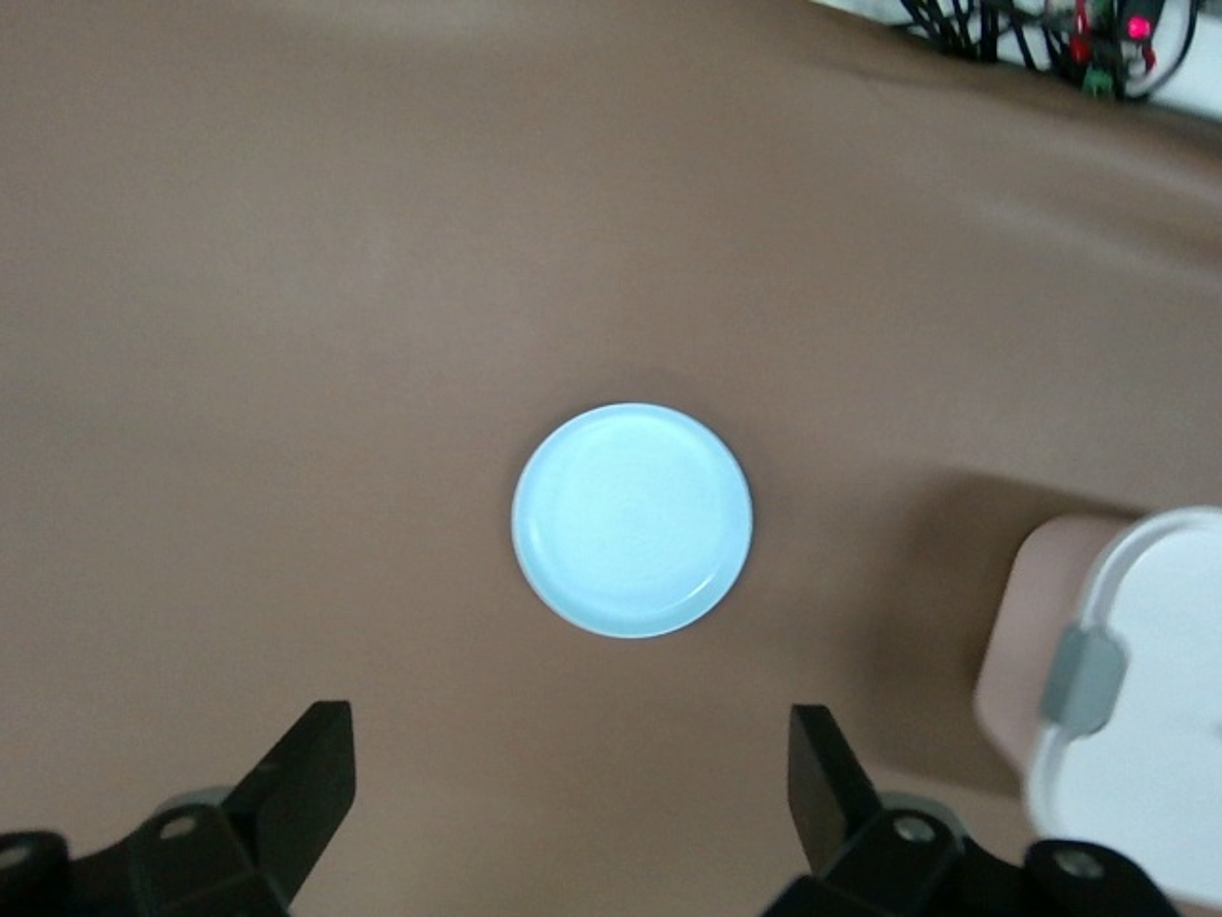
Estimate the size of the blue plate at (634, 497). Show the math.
Real size ~ 18.8 cm
Edge pixels: (512, 520), (751, 520)
Apparent size = 751 - 512 = 239 px
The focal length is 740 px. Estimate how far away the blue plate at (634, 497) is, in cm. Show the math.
Depth = focal length * real size / apparent size = 740 * 18.8 / 239 = 58.2 cm
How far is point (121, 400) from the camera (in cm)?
59.5
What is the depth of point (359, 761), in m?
0.620
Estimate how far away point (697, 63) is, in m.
0.567
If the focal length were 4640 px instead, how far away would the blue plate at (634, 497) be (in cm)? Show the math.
Depth = focal length * real size / apparent size = 4640 * 18.8 / 239 = 365.0 cm
